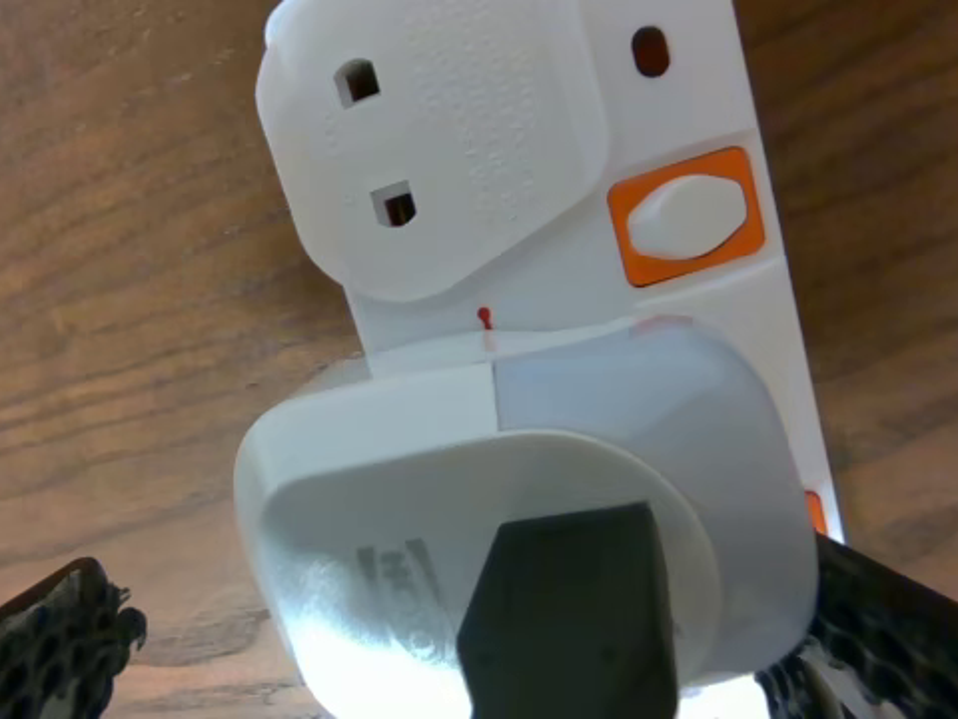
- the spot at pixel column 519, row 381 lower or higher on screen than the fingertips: Higher.
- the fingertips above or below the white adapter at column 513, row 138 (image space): Below.
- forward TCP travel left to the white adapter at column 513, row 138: 1 in.
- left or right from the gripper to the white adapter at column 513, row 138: Right.
